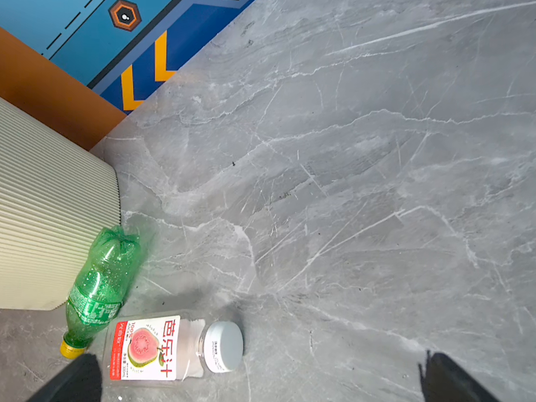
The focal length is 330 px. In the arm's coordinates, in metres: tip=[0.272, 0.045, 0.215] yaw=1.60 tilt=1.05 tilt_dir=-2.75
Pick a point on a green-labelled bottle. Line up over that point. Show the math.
Green-labelled bottle: pixel (110, 269)
Going straight down, the gripper lands at: (400, 364)
Gap right in the picture ≈ -0.300 m
Gap up in the picture ≈ 0.097 m
Picture right, in the arm's axes = (cos(yaw), sin(yaw)) = (cos(1.60), sin(1.60)) = (-0.029, 1.000)
Picture up, in the arm's axes = (-sin(yaw), cos(yaw)) = (-1.000, -0.029)
Move = gap right * picture right + gap up * picture up = -0.300 * (-0.029, 1.000) + 0.097 * (-1.000, -0.029) = (-0.088, -0.303) m
Target = tip + move = (0.272, 0.045) + (-0.088, -0.303) = (0.184, -0.258) m
Length of the move = sqrt((-0.088)^2 + (-0.303)^2) = 0.316 m
Lined up to begin with (within 0.02 m)? 0.316 >= 0.02, so no
